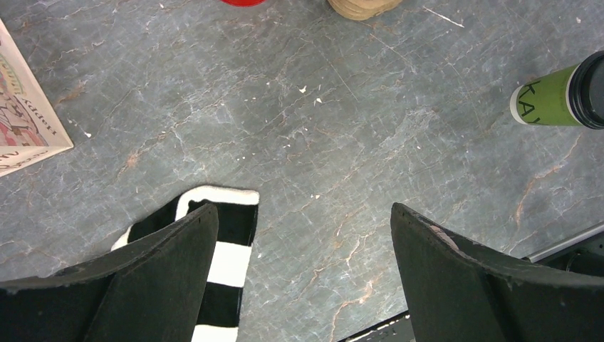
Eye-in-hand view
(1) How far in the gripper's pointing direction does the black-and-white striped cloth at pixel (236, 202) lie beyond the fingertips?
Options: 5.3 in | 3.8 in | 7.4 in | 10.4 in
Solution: 5.3 in
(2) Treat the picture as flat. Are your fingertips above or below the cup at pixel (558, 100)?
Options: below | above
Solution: below
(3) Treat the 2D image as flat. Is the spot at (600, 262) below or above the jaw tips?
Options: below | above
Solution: below
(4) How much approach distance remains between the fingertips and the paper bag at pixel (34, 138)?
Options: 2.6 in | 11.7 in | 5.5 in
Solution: 5.5 in
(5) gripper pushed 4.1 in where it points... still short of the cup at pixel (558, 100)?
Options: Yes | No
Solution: Yes
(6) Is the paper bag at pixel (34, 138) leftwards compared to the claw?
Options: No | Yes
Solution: Yes
